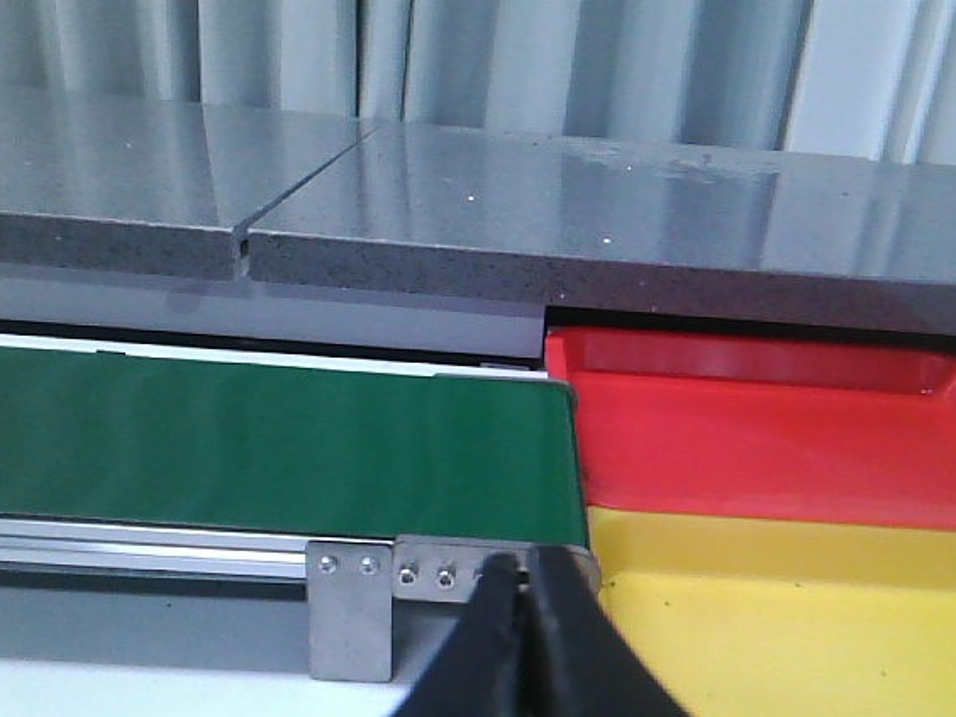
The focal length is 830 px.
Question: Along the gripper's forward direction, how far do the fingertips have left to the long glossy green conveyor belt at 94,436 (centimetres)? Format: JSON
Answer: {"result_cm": 24.4}

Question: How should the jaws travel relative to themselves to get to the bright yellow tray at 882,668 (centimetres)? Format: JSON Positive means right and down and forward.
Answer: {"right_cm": 15.5, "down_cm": 17.5, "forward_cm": 20.7}

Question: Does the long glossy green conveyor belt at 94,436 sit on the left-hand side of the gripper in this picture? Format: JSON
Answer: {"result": true}

